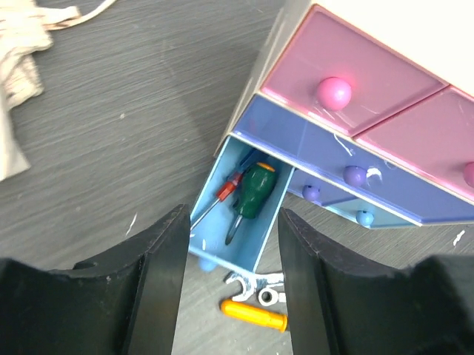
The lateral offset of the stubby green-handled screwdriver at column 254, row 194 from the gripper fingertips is 2 cm right.
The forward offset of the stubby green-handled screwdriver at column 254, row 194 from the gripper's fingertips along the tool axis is 10 cm.
